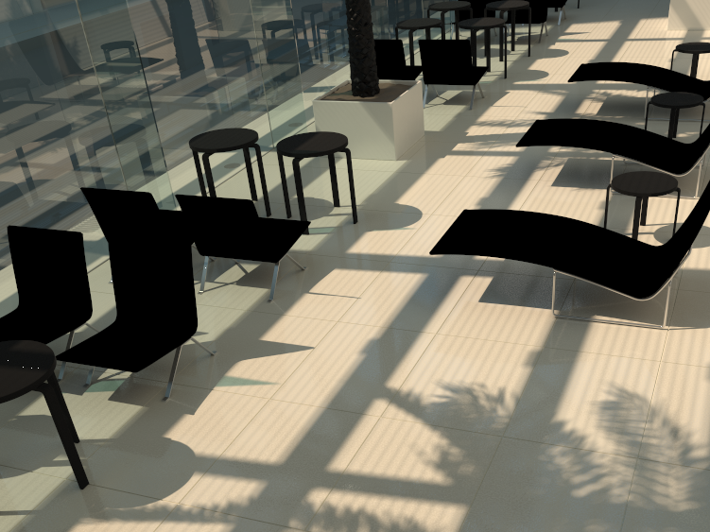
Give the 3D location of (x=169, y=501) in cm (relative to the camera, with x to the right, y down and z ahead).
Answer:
(-109, 136, 473)

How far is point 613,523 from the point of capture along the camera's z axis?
418cm

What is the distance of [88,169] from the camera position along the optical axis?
7.86 m

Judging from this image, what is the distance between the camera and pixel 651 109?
11.0m

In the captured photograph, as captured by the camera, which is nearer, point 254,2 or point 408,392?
point 408,392

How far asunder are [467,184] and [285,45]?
281 cm

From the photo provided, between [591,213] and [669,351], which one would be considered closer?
[669,351]

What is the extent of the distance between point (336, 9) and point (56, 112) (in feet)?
18.6

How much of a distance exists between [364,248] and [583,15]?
11.2 meters

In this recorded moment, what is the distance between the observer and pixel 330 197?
9.14m

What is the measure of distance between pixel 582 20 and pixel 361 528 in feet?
46.9

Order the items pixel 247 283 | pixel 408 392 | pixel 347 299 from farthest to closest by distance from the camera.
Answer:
pixel 247 283 > pixel 347 299 > pixel 408 392

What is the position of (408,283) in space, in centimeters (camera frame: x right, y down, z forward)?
(46, 15, 707)

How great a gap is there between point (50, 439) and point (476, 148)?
6373 millimetres

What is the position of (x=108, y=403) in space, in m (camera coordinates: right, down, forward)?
(-1.72, 0.95, 5.79)

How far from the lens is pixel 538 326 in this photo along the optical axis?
6.19m

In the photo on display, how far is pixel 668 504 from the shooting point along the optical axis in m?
4.26

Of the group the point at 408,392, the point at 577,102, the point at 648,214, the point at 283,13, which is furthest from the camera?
the point at 577,102

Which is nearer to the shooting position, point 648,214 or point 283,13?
point 648,214

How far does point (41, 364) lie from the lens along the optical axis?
4788mm

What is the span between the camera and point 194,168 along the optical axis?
9.35 m

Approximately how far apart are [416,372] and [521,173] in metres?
4.16

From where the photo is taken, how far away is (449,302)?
6674 mm
